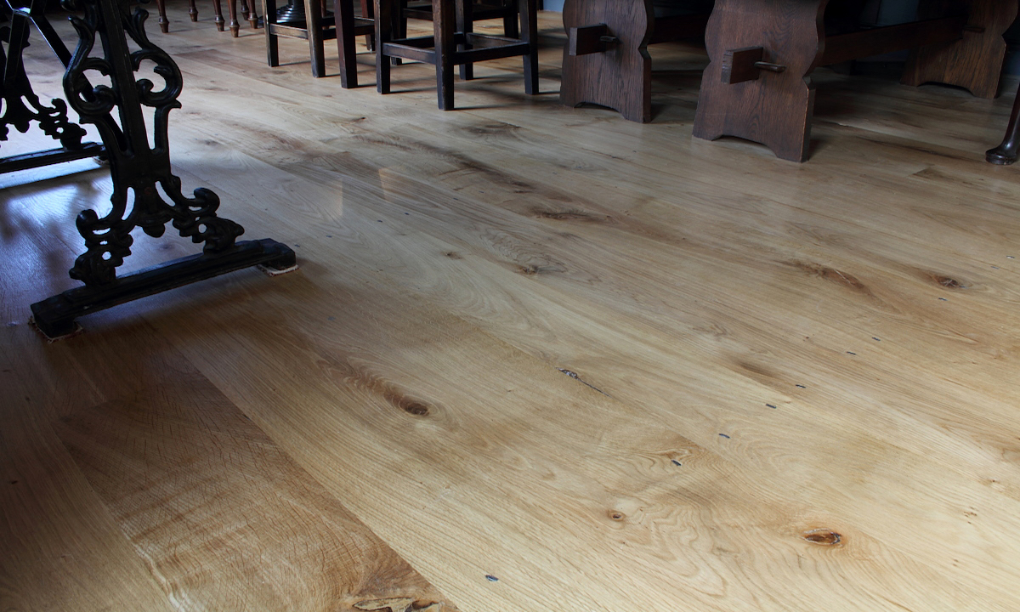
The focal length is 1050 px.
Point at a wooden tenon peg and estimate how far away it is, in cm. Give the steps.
Location: (745, 65)
Endpoints: (722, 67), (785, 66)
Apparent size = √((785 − 722)² + (67 − 66)²) = 63 px
Physical size ≈ 12.5 cm
Depth = focal length × physical size ÷ apparent size = 1050 × 12.5 ÷ 63 = 208.3 cm
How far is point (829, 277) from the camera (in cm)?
161.6
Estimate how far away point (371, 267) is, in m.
1.66
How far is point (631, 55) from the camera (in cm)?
236.6
